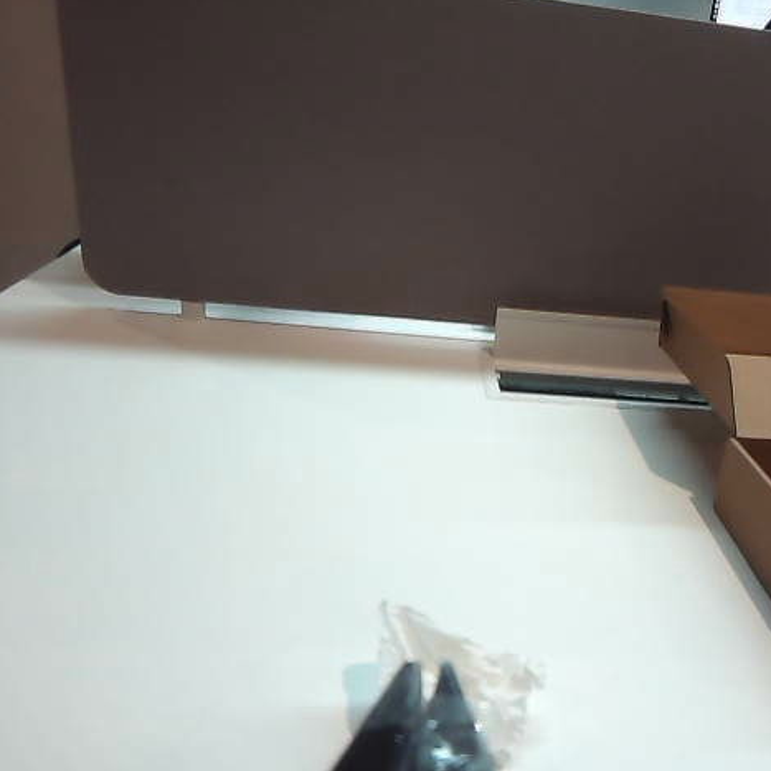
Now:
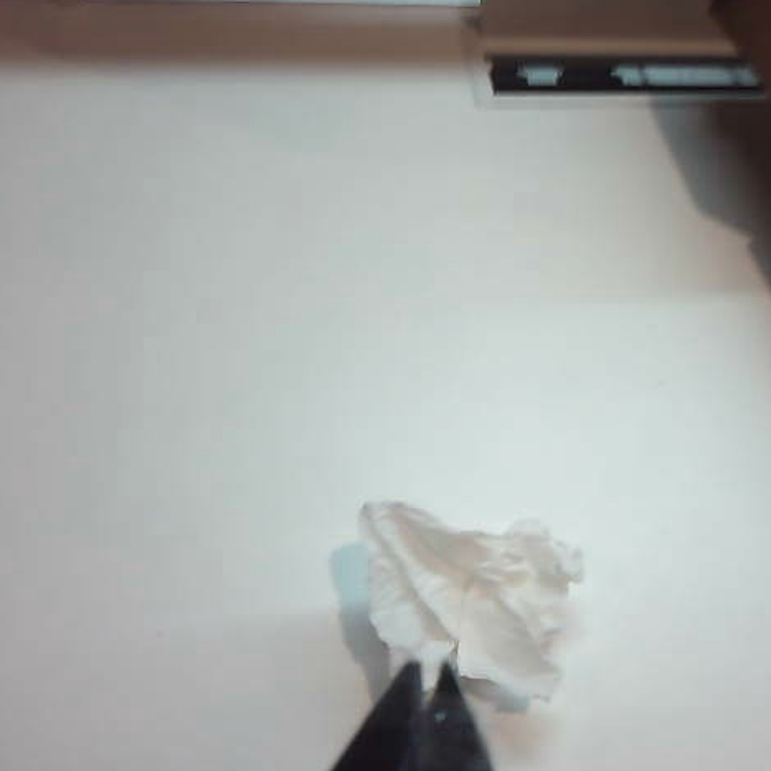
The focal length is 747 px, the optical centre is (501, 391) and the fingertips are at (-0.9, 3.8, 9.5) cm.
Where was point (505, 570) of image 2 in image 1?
[482, 669]
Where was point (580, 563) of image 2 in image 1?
[543, 670]
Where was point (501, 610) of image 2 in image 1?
[478, 696]
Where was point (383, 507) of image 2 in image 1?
[395, 607]
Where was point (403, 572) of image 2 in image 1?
[404, 655]
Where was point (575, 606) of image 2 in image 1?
[536, 719]
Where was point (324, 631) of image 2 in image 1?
[333, 719]
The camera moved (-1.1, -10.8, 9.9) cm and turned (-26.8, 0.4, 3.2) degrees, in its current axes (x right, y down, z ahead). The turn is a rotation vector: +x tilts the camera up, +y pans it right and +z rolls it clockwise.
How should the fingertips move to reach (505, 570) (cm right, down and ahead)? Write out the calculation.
Same point in image 1: (482, 669)
Lens distortion: small
Without the rotation = (482, 669) rotated by (26.8, -0.4, -3.2) degrees = (483, 308)
Disparity in y = 308 - 570 = -262 px
Pixels from centre = 308 - 391 = -83 px
Depth = (focal length * move down - pixels from centre * move ahead) / disparity = (747 * (-10.8) - (-83) * 9.9) / (-262) = (-8067.6 - (-821.7)) / (-262) = -7245.9 / (-262) = 27.7 cm
Right of the camera = (x - centre x) * depth / focal length = (505 - 501) * 27.7 / 747 = 0.1 cm
Down from the camera = (y - centre y) * depth / focal length = (570 - 391) * 27.7 / 747 = 6.6 cm
From the fingertips = (right, down, depth) - fingertips = (0.1, 6.6, 27.7) - (-0.9, 3.8, 9.5) = (1.0, 2.8, 18.2) cm
Is that point where the fingertips would close? no
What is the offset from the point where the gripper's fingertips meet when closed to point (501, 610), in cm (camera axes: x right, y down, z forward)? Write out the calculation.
Same point in image 1: (478, 696)
Lens distortion: small
Without the rotation = (478, 696) rotated by (26.8, -0.4, -3.2) degrees = (481, 332)
Disparity in y = 332 - 610 = -278 px
Pixels from centre = 332 - 391 = -59 px
Depth = (focal length * move down - pixels from centre * move ahead) / disparity = (747 * (-10.8) - (-59) * 9.9) / (-278) = (-8067.6 - (-584.1)) / (-278) = -7483.5 / (-278) = 26.9 cm
Right of the camera = (x - centre x) * depth / focal length = (501 - 501) * 26.9 / 747 = 0.0 cm
Down from the camera = (y - centre y) * depth / focal length = (610 - 391) * 26.9 / 747 = 7.9 cm
From the fingertips = (right, down, depth) - fingertips = (0.0, 7.9, 26.9) - (-0.9, 3.8, 9.5) = (0.9, 4.1, 17.4) cm
Is that point where the fingertips would close? no
